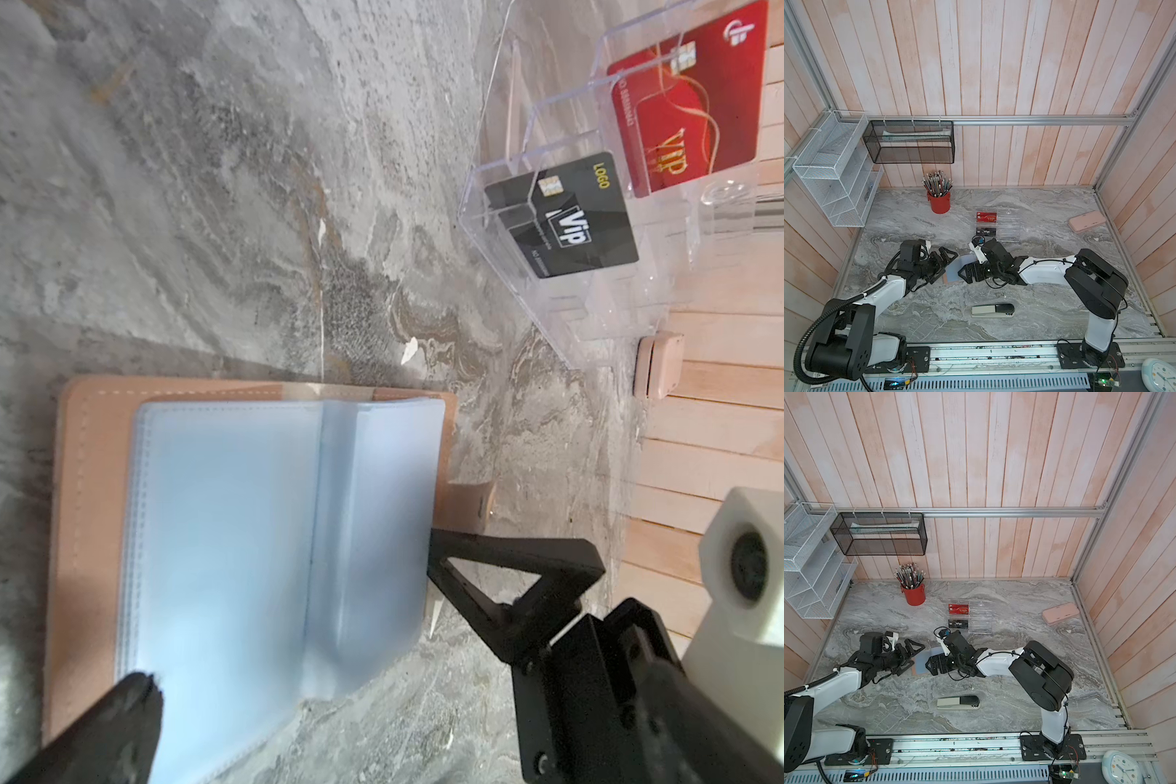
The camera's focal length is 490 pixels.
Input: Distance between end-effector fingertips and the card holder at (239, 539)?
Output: 2.2 inches
